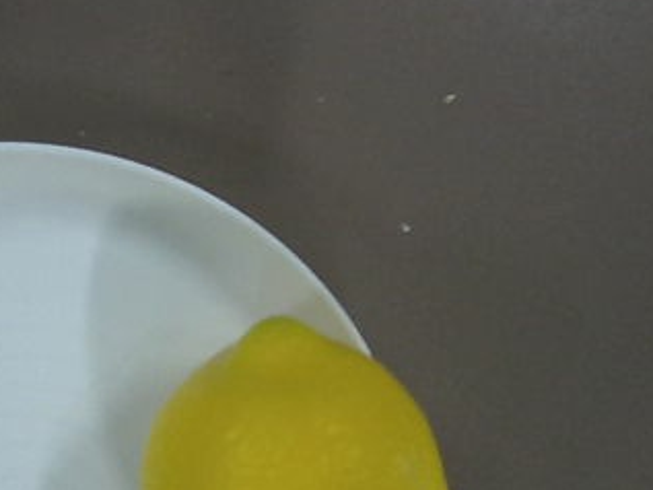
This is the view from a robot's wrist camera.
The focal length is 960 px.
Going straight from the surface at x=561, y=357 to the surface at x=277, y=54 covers 107 millimeters.
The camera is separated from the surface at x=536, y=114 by 250 millimeters.
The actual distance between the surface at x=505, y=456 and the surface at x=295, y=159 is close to 95 millimeters.
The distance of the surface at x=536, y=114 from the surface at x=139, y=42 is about 101 millimeters.
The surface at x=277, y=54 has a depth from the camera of 236 millimeters.
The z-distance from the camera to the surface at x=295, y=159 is 238 millimeters.
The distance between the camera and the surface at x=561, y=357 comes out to 254 millimeters.
